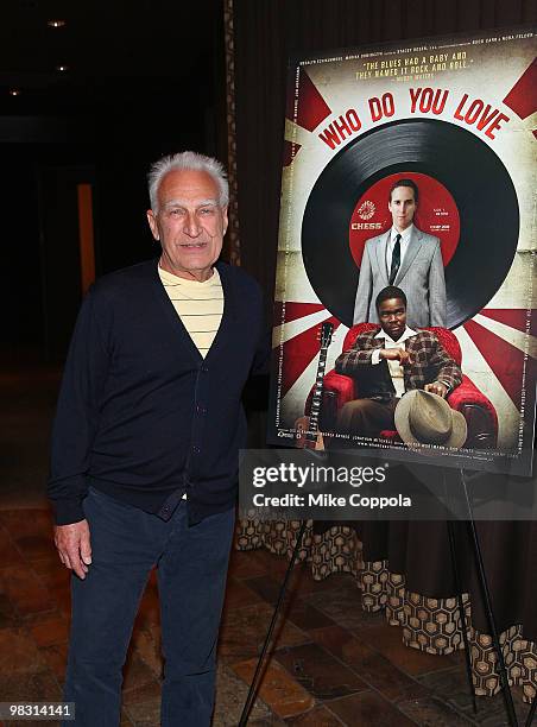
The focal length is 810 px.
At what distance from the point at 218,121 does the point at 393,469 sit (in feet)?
7.37

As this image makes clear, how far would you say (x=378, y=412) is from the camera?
6.61 feet

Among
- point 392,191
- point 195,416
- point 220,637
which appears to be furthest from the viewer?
point 220,637

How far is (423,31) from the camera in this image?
2.51 meters

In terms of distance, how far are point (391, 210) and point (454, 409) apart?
520mm

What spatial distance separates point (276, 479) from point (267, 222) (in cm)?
104

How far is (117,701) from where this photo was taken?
1.76 m

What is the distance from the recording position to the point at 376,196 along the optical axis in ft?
6.74

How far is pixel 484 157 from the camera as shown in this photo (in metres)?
1.88

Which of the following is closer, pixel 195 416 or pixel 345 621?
pixel 195 416

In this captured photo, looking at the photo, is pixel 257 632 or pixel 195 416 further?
pixel 257 632

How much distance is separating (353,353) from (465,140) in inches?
22.8

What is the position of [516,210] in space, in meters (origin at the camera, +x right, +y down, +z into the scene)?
(0.57, -0.35, 1.85)

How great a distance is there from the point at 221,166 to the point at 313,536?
1.91m

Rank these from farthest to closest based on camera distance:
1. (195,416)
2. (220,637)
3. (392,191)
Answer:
(220,637), (392,191), (195,416)

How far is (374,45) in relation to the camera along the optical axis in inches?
79.7

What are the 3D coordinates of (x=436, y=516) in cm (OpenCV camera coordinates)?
(54, 49, 260)

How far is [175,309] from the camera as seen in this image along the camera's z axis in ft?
5.59

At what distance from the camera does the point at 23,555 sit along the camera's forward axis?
3.45 metres

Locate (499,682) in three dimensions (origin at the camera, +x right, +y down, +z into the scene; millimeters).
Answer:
(678, 937, 2379)

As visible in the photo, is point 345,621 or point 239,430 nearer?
point 239,430

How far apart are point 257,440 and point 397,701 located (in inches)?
61.8

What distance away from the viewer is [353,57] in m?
2.06
